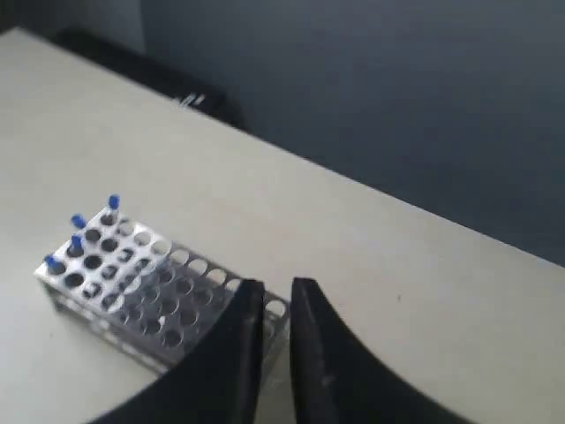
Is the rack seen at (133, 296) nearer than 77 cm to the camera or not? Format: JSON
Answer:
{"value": true}
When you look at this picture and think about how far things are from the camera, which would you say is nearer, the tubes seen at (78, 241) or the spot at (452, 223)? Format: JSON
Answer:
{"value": "tubes seen at (78, 241)"}
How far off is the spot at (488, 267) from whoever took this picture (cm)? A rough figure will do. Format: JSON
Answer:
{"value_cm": 64}
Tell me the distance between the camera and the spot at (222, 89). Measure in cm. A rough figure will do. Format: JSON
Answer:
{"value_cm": 115}
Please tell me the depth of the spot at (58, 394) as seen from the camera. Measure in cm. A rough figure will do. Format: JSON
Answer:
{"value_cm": 48}
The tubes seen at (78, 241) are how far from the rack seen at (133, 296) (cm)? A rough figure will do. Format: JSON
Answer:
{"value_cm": 10}
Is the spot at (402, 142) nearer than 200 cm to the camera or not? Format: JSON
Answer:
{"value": true}
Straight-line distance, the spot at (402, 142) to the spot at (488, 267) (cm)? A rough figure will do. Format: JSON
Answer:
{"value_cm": 37}
